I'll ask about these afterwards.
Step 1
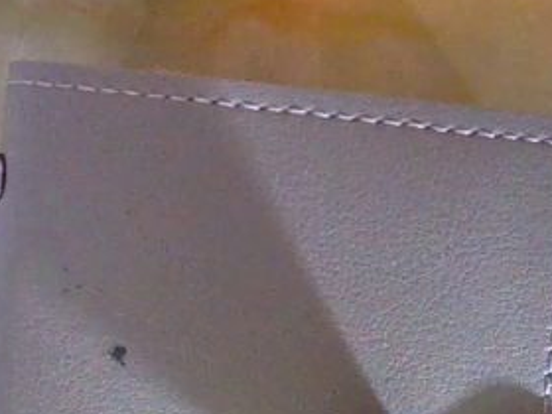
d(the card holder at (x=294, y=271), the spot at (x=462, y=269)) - 2.1 cm
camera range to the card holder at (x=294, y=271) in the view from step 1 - 9.8 cm
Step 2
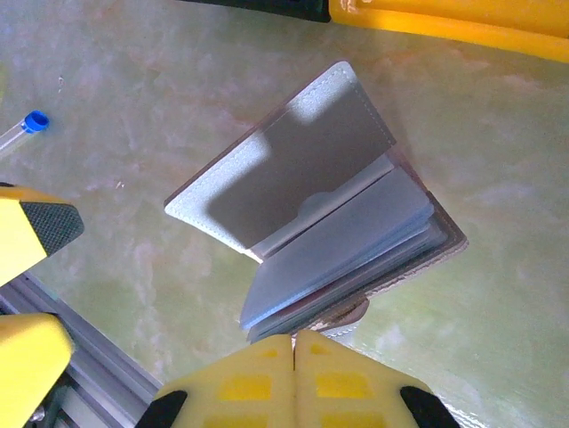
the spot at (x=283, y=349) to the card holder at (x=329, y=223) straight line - 9.6 cm
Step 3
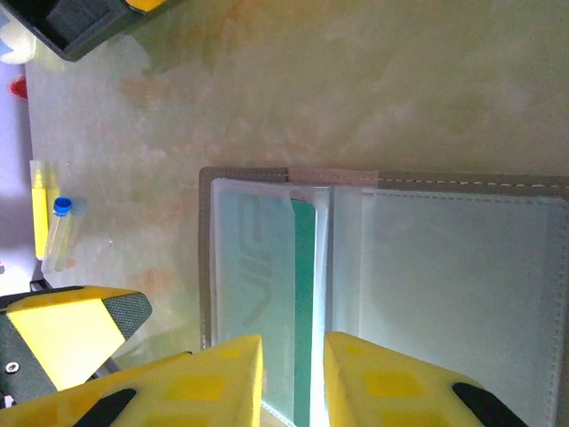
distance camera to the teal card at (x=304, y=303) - 12.6 cm
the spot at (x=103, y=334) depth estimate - 18.5 cm
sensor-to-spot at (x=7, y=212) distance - 56.0 cm
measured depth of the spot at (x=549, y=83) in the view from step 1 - 10.8 cm
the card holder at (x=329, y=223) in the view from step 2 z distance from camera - 17.0 cm
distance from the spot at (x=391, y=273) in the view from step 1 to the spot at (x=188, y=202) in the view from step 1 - 2.7 cm
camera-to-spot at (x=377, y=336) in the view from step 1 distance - 9.7 cm
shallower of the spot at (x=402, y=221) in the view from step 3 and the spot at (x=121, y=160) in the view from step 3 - the spot at (x=402, y=221) in the view from step 3
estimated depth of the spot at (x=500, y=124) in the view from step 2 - 17.0 cm
